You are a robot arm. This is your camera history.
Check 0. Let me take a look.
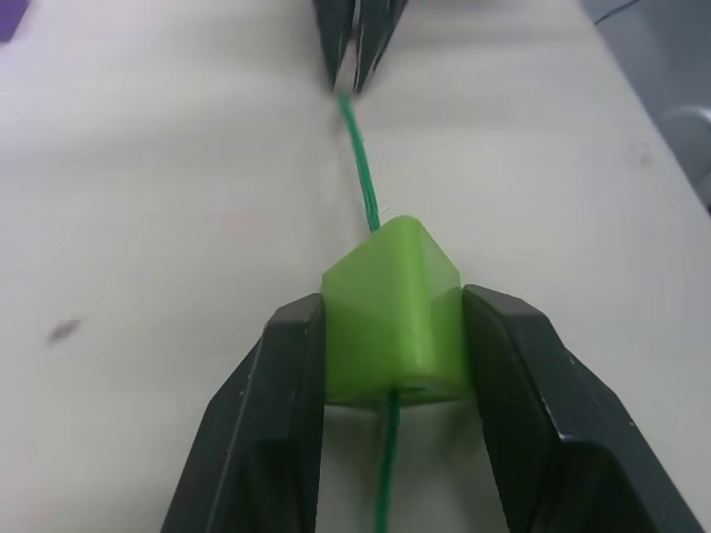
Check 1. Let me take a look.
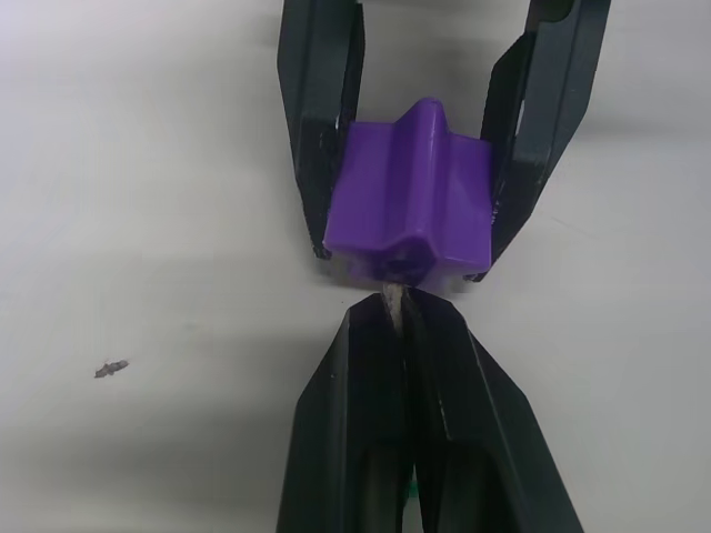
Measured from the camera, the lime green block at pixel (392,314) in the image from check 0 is 8 centimeters away.
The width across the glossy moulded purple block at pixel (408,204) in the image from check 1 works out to 3 centimeters.
